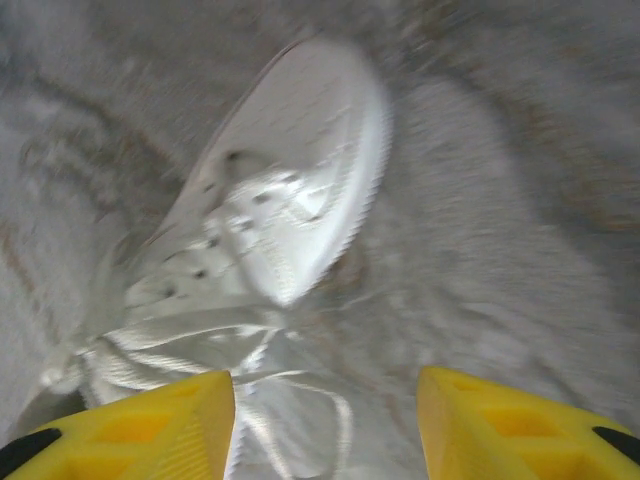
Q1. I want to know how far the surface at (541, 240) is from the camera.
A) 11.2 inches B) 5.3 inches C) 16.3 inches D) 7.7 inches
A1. D

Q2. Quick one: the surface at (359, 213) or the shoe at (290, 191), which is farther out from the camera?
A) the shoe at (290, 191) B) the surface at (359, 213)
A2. B

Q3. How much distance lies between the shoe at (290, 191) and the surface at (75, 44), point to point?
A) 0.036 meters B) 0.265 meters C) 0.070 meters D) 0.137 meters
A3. B

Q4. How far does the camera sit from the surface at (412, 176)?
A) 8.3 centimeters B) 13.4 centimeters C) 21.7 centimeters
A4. C

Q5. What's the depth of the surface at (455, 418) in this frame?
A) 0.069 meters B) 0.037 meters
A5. A

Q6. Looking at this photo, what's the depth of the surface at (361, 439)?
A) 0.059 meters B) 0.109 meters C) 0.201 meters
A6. C

